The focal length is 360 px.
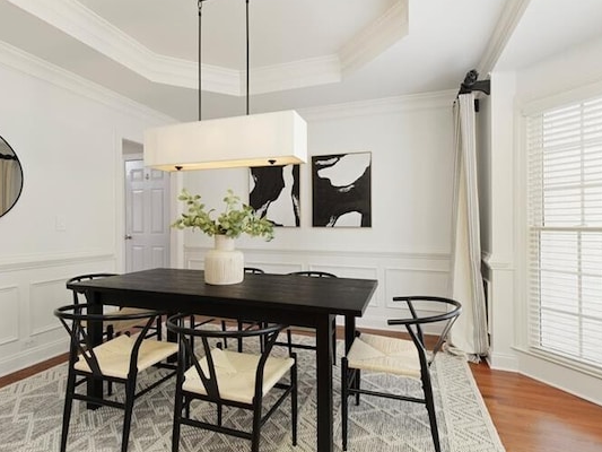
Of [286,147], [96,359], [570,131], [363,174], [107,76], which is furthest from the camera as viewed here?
[363,174]

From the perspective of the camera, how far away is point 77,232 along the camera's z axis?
3363 mm

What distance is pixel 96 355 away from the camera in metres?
1.98

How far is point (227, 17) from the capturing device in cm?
276

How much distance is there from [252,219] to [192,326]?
0.91 metres

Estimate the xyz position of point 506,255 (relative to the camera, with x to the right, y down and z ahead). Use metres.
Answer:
(1.67, 0.25, 3.03)

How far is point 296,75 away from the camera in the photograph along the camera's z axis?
11.9 ft

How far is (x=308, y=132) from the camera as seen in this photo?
4374 millimetres

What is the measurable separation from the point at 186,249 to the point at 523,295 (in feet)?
12.9

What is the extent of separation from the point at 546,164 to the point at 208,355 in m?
2.77

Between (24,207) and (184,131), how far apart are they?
1.64 metres

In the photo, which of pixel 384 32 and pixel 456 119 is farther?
pixel 456 119

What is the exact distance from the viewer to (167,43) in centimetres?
312

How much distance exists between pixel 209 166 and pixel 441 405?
87.5 inches

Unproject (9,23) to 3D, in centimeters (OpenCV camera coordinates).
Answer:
(-200, -139, 239)

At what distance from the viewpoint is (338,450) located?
1.89 m

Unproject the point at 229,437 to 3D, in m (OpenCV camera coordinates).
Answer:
(-0.40, 1.18, 1.97)

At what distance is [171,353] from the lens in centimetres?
202

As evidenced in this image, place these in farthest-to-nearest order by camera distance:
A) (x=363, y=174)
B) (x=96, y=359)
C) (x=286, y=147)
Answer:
(x=363, y=174) → (x=286, y=147) → (x=96, y=359)

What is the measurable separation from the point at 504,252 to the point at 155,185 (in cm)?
454

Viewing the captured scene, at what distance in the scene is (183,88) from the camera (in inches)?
142

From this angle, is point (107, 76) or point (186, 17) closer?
point (186, 17)

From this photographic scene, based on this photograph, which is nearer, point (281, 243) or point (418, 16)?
point (418, 16)
